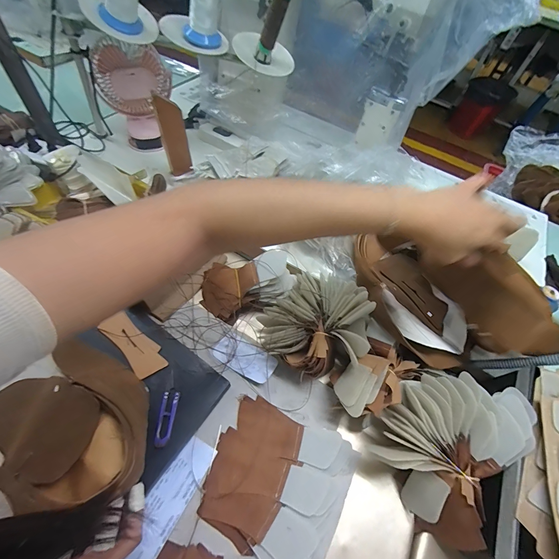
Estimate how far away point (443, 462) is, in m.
0.332
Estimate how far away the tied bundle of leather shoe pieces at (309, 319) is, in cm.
46.6
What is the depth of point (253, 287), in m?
0.473
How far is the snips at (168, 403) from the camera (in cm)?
40.7
